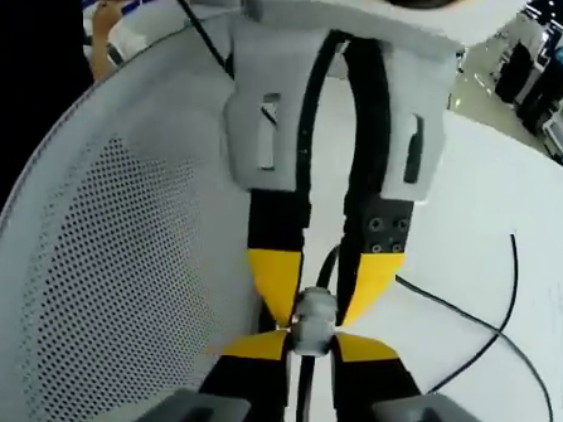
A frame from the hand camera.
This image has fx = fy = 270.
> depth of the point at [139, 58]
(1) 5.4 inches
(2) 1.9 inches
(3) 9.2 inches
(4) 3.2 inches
(1)
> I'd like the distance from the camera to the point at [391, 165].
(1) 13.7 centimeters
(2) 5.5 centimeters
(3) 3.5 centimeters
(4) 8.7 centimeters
(4)
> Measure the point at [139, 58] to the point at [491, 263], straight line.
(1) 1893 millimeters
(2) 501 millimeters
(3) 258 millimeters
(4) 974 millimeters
(2)
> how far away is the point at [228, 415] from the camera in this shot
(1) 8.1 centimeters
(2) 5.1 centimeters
(2)
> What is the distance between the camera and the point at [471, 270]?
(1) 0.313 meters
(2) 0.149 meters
(1)
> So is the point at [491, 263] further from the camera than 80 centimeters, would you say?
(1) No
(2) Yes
(1)
